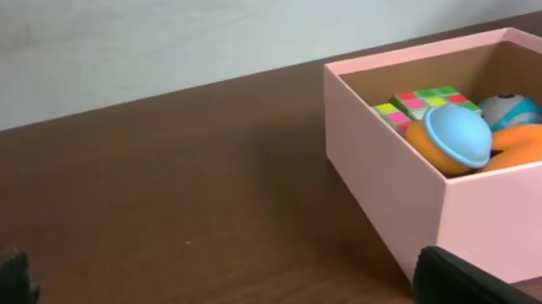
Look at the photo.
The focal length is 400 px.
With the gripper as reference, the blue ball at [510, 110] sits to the right.
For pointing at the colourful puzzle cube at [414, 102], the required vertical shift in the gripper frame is down.
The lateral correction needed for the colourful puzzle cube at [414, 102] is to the right.
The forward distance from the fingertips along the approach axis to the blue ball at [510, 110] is 0.242 metres.
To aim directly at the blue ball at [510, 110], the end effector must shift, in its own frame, down.
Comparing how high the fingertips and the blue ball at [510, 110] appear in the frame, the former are lower.
